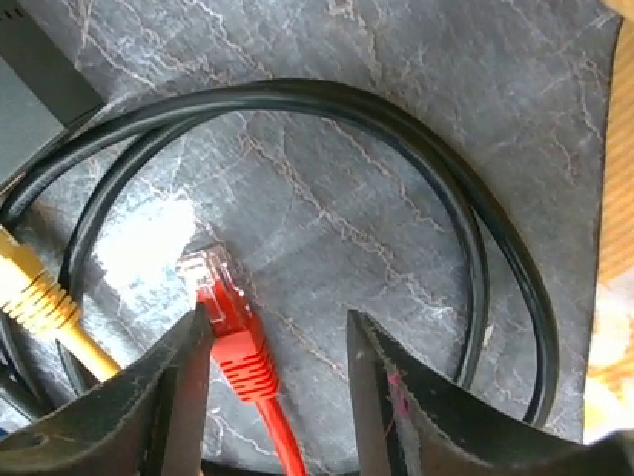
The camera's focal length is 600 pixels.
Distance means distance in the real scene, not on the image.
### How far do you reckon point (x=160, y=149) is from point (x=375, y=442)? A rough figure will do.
approx 82 millimetres

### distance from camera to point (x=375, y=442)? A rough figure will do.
Somewhere near 105 millimetres.

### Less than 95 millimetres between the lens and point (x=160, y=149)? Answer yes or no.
no

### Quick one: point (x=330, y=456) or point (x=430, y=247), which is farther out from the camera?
Point (x=330, y=456) sits farther back.

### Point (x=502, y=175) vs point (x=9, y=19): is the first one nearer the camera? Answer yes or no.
no

